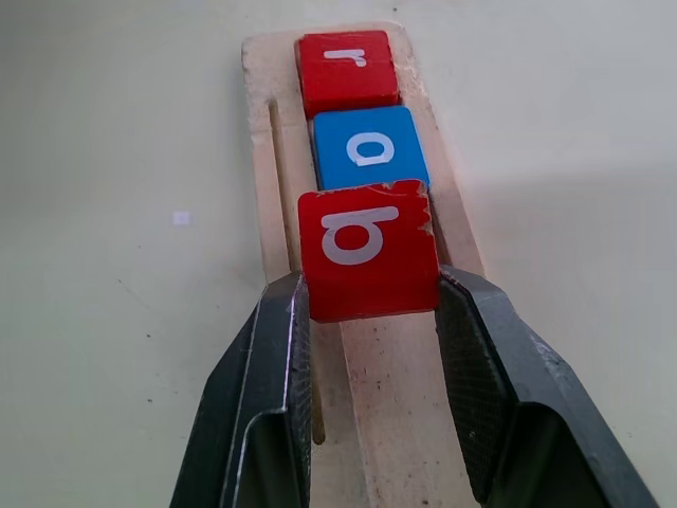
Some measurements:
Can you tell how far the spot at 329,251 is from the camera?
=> about 9.7 cm
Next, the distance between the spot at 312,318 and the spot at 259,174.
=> about 5.4 cm
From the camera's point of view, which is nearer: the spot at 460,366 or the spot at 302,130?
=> the spot at 460,366
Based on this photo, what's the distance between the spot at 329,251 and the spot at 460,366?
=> about 3.8 cm
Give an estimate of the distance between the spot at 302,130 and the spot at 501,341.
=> about 9.4 cm
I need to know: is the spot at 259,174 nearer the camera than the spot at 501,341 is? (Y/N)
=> N
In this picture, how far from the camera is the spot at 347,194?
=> about 10.1 cm
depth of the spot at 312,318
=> about 9.5 cm
